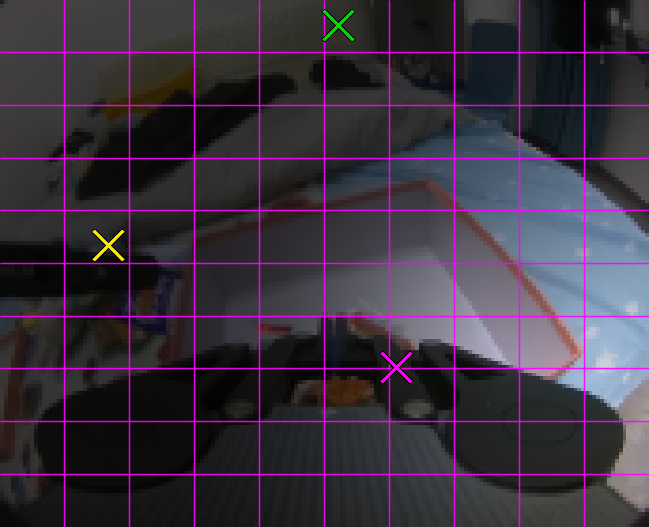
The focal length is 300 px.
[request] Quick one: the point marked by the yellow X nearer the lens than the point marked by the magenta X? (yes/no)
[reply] no
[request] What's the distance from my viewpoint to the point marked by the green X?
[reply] In camera coordinates, the point marked by the green X has a depth of 149.5 cm.
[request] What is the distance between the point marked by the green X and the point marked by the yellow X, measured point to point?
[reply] The vector from the point marked by the green X to the point marked by the yellow X has a length of 179.4 cm.
